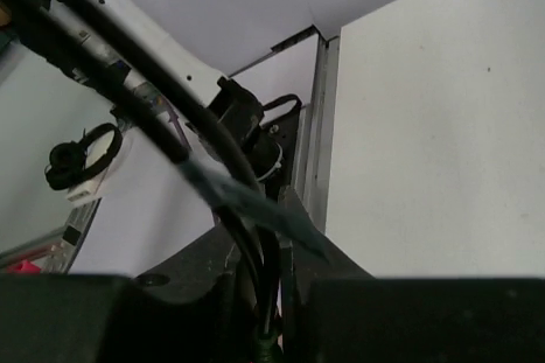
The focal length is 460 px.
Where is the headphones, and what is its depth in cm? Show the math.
Location: (67, 172)
Edge pixels: (46, 174), (121, 139)
Size in the image = √((121 - 46)² + (174 - 139)²) = 83 px
Physical size ≈ 17.1 cm
Depth = focal length · physical size / size in the image = 460 · 17.1 / 83 = 94.8 cm
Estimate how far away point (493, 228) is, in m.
0.39
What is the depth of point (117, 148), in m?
0.97
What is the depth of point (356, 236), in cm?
47.9
